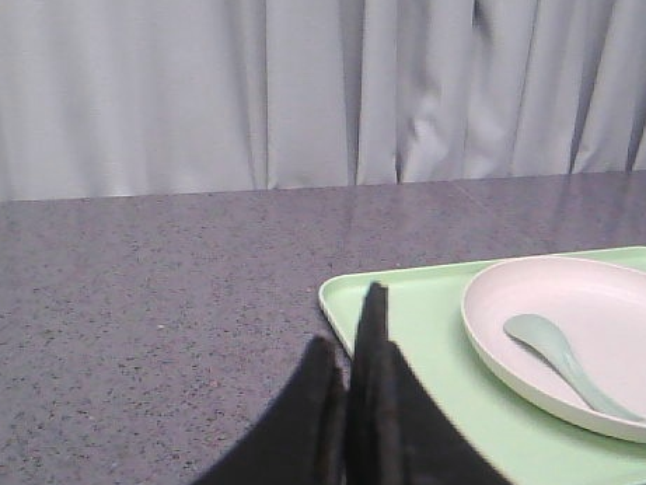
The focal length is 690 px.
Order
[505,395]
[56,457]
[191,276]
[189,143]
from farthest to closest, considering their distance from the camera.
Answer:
[189,143]
[191,276]
[505,395]
[56,457]

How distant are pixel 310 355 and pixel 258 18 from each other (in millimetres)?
638

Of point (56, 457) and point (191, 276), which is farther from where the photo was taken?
point (191, 276)

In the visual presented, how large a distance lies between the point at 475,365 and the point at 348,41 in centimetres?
40.3

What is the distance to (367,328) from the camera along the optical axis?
125mm

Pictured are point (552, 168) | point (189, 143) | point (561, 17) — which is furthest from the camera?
point (552, 168)

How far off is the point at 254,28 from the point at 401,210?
0.809ft

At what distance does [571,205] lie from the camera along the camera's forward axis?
0.804 metres

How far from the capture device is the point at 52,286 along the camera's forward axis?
0.568 meters

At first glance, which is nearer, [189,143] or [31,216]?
[31,216]

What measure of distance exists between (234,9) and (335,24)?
0.105 metres

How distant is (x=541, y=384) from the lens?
0.473 meters

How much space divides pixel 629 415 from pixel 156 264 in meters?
0.395

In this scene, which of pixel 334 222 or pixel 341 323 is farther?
pixel 334 222

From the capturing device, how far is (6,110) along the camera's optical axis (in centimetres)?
67.4

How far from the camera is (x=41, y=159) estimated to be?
70.5 cm

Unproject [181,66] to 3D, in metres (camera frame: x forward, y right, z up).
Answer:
(0.698, -0.142, 0.177)

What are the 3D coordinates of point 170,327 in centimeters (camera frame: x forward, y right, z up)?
(52.4, -11.4, -6.3)

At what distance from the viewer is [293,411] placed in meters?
0.094

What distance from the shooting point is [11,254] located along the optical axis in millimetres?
612

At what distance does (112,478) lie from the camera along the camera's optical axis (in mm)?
389

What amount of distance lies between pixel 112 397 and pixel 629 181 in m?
0.724

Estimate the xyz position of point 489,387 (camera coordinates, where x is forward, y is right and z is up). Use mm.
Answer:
(474, 116, -101)
